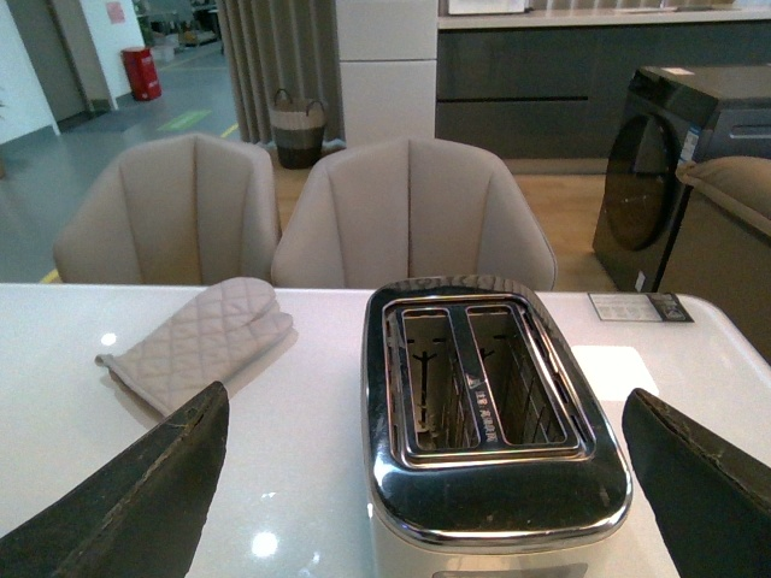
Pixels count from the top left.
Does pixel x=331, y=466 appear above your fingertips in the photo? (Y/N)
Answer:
N
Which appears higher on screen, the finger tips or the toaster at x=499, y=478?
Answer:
the finger tips
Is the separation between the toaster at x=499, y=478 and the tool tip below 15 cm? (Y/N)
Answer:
N
